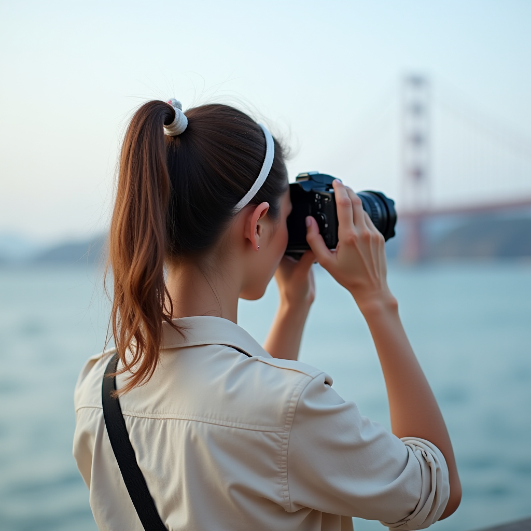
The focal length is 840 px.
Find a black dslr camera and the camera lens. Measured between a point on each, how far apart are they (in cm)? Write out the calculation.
Black dslr camera: pixel (326, 211), depth ≈ 96.3 cm
Camera lens: pixel (379, 211), depth ≈ 103.9 cm
Offset across the image ≈ 7.2 cm
Depth offset = 103.9 - 96.3 = 7.6 cm
Distance = √(offset across the image² + depth offset²) = √(7.2² + 7.6²) = 10.5 cm
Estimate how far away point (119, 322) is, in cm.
80.1
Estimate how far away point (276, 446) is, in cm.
71.0
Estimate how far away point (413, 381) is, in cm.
85.9
